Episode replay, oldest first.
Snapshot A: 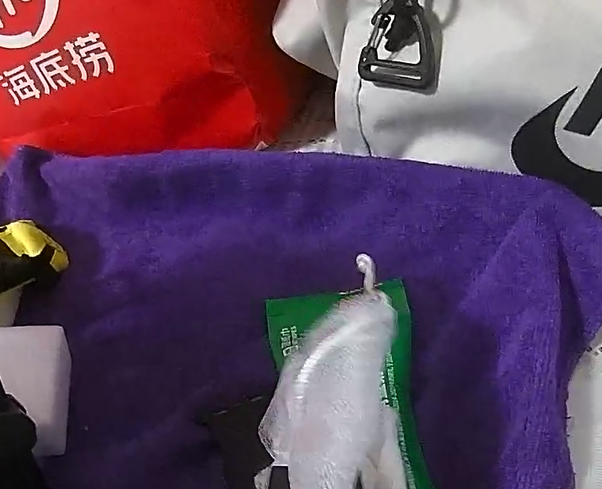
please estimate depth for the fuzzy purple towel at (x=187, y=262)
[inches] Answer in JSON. {"value_in": 9.0}
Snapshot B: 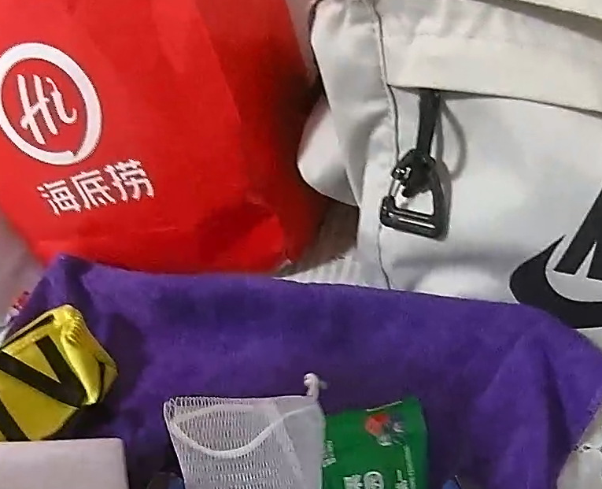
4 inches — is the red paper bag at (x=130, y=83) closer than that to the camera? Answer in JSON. {"value": false}
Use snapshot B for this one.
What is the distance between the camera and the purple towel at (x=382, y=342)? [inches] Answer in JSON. {"value_in": 9.1}
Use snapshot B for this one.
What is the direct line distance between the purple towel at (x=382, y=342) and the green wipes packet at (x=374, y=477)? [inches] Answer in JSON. {"value_in": 2.7}
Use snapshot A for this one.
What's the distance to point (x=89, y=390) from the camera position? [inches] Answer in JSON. {"value_in": 7.6}
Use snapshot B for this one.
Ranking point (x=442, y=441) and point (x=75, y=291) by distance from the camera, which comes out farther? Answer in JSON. {"value": "point (x=75, y=291)"}
